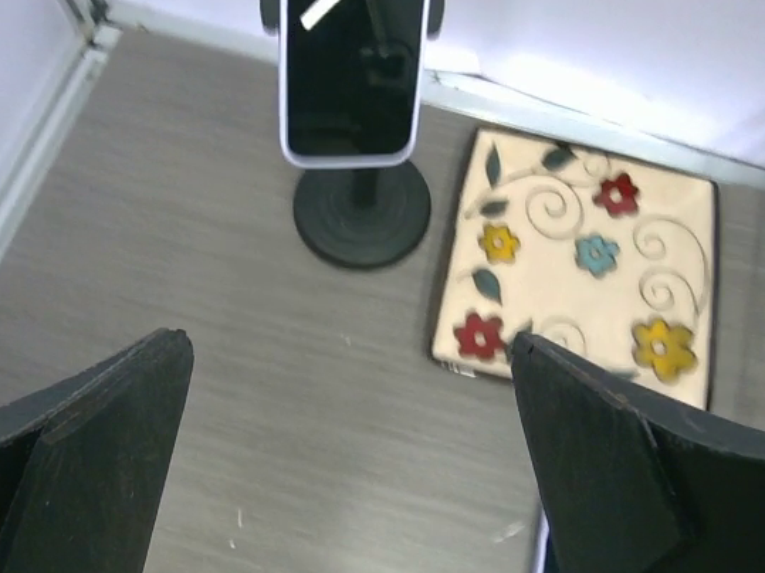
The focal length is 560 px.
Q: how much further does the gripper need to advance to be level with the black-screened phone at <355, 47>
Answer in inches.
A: around 7.2 in
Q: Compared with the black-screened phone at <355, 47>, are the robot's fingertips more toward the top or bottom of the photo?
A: bottom
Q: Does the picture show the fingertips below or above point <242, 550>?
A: above
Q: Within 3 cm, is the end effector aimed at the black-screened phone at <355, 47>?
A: yes
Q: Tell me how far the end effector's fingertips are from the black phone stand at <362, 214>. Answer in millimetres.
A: around 296 mm
